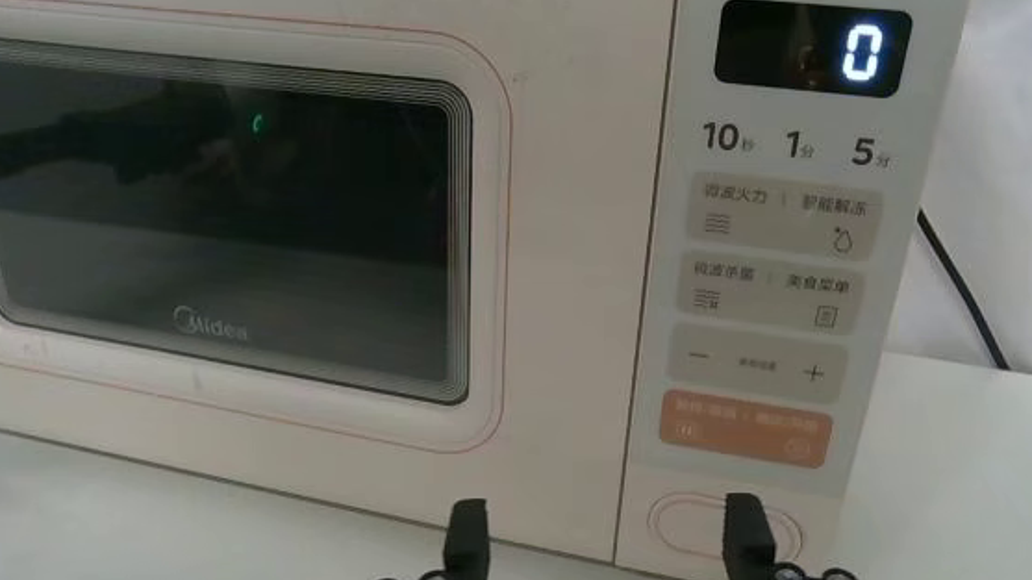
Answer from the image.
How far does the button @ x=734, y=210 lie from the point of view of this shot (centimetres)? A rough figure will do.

23

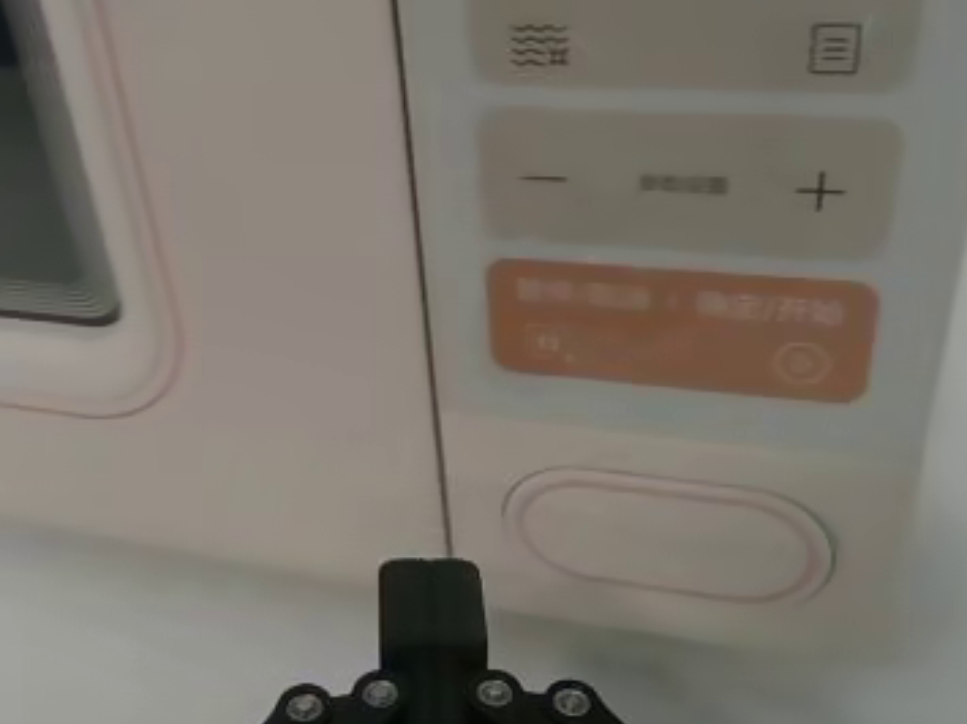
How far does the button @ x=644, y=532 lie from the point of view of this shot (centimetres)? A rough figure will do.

19

